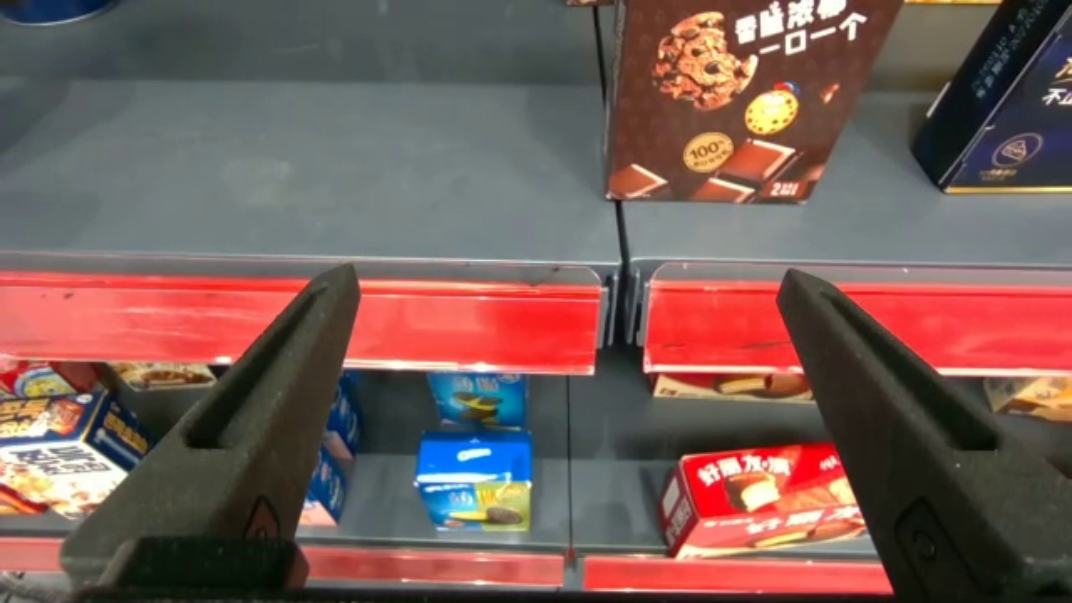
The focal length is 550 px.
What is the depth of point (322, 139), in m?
0.278
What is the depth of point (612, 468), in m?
0.580
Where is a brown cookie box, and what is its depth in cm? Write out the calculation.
Pixel: (747, 92)
Edges: (610, 97), (854, 102)
Span in the image = √((854 - 610)² + (102 - 97)²) = 244 px
Actual span ≈ 8.8 cm
Depth = focal length · actual span / span in the image = 550 · 8.8 / 244 = 19.8 cm
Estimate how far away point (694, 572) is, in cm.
51.7
